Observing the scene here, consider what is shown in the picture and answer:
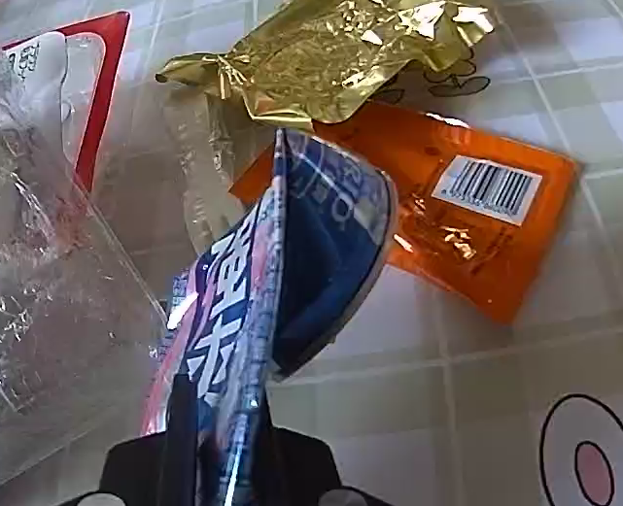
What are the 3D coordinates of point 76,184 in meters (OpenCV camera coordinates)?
(-0.081, -0.024, 0.195)

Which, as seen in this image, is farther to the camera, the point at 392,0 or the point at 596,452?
the point at 392,0

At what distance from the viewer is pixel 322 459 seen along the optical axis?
0.091 metres

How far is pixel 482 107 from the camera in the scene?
0.807 ft

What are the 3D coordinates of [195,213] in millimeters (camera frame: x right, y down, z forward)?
(-44, -15, 223)

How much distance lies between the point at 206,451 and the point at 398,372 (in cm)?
10.2

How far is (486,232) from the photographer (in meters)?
0.204

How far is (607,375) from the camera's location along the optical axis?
169 mm

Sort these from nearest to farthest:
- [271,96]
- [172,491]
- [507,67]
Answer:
[172,491] → [271,96] → [507,67]

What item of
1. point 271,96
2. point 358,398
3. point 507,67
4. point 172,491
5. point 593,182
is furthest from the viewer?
point 507,67

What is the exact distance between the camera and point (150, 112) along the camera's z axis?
29.8 cm

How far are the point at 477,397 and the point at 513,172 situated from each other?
0.088 metres

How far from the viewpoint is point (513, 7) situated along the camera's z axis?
283mm

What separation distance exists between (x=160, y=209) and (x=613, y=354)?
189mm

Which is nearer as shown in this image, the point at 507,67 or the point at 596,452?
the point at 596,452

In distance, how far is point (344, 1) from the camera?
28.9 cm

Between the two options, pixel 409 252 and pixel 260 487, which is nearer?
pixel 260 487

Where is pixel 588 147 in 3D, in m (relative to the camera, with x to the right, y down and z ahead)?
(0.113, -0.041, 0.221)

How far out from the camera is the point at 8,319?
16.5 centimetres

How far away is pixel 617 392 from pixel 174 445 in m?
0.139

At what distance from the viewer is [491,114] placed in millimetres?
242

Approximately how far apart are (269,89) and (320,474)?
183 millimetres

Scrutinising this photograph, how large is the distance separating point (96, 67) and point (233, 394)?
0.619 ft
